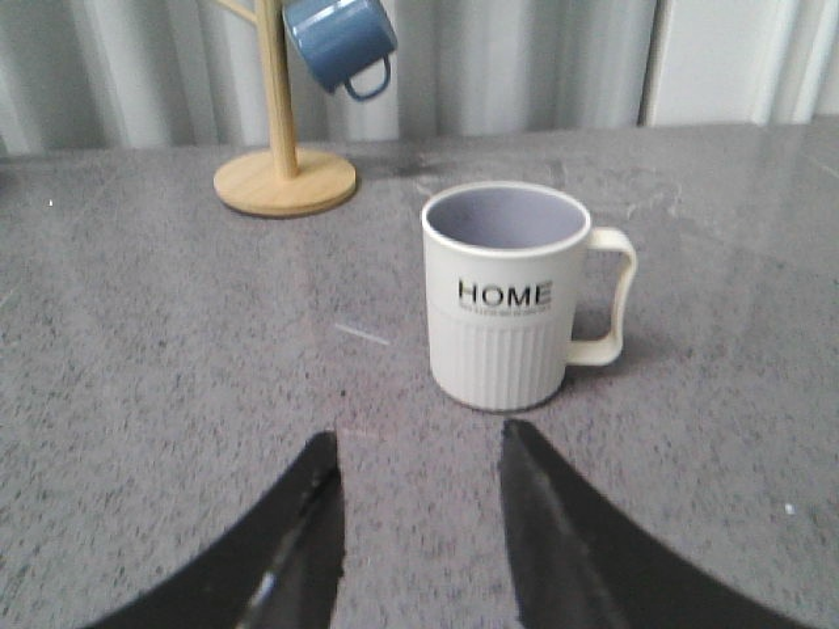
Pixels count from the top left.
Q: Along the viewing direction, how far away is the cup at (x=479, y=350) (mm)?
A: 305 millimeters
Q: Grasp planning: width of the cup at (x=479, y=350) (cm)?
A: 10.0 centimeters
